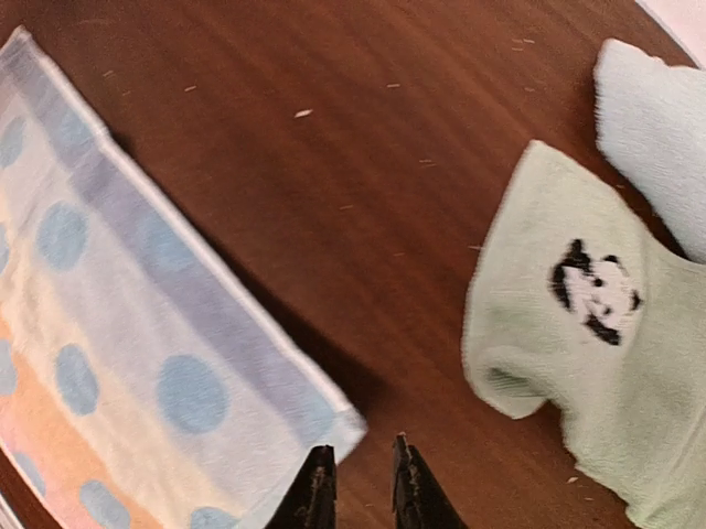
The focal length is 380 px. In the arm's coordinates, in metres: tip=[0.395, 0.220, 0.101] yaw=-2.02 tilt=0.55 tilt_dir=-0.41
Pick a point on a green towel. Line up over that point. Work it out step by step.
Green towel: pixel (585, 319)
Going straight down, the gripper lands at: (368, 394)
Error right in the picture ≈ 0.100 m
Error up in the picture ≈ 0.035 m
Picture right, in the arm's axes = (cos(yaw), sin(yaw)) = (cos(-2.02), sin(-2.02)) = (-0.434, -0.901)
Picture up, in the arm's axes = (-sin(yaw), cos(yaw)) = (0.901, -0.434)
Move = error right × picture right + error up × picture up = 0.100 × (-0.434, -0.901) + 0.035 × (0.901, -0.434) = (-0.012, -0.105) m
Goal = tip + move = (0.395, 0.220) + (-0.012, -0.105) = (0.383, 0.115) m
Distance to move = √((-0.012)² + (-0.105)²) = 0.106 m
Lined up before moving (within 0.02 m)? 0.106 ≥ 0.02, so no
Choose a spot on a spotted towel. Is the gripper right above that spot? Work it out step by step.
Spotted towel: pixel (160, 407)
Going straight down, the gripper lands at: (368, 394)
Error right in the picture ≈ -0.118 m
Error up in the picture ≈ -0.015 m
Picture right, in the arm's axes = (cos(yaw), sin(yaw)) = (cos(-2.02), sin(-2.02)) = (-0.434, -0.901)
Picture up, in the arm's axes = (-sin(yaw), cos(yaw)) = (0.901, -0.434)
Move = error right × picture right + error up × picture up = -0.118 × (-0.434, -0.901) + (-0.015) × (0.901, -0.434) = (0.038, 0.113) m
Goal = tip + move = (0.395, 0.220) + (0.038, 0.113) = (0.433, 0.333) m
Distance to move = √(0.038² + 0.113²) = 0.119 m
Lined up (within 0.02 m)? 0.119 ≥ 0.02, so no
